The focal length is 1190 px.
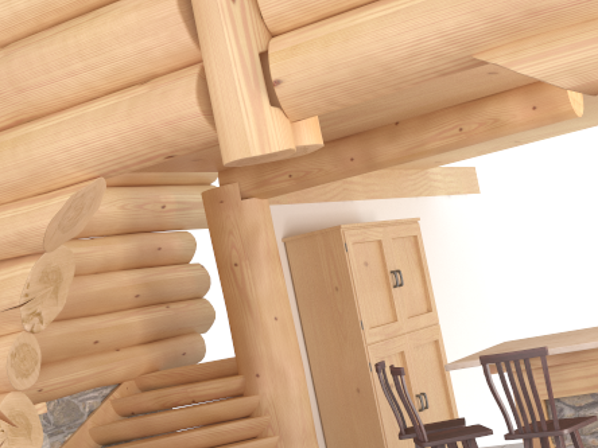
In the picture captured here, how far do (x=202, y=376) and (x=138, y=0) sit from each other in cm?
463

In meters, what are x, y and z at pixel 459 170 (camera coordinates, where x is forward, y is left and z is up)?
(15.36, -2.00, 0.66)

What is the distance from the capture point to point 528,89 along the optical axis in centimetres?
898

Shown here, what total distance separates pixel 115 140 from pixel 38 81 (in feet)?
2.15

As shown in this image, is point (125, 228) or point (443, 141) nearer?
point (443, 141)

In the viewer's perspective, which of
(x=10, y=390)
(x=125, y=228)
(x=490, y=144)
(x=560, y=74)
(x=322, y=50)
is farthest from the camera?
(x=490, y=144)

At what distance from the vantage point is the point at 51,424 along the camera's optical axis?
9.54 meters

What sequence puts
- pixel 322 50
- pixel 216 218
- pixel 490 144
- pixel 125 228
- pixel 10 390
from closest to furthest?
1. pixel 322 50
2. pixel 10 390
3. pixel 216 218
4. pixel 125 228
5. pixel 490 144

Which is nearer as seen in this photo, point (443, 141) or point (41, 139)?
point (41, 139)

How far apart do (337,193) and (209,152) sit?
3324mm

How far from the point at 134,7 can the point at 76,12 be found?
548mm

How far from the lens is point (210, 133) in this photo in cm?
644

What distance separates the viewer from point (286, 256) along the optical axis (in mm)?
10878

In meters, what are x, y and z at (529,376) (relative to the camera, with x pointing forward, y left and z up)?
(6.57, -1.25, -0.83)

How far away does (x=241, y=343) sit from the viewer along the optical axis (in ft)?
33.1

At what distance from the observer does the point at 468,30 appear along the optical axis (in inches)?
224

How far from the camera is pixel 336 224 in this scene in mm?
11925

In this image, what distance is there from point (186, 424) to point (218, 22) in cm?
472

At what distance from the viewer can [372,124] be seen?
9344mm

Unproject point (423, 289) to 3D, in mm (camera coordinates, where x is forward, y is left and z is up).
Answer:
(12052, -1232, -664)

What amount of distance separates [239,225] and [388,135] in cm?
152

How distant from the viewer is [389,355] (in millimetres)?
11035

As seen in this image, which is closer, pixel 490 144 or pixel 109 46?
pixel 109 46
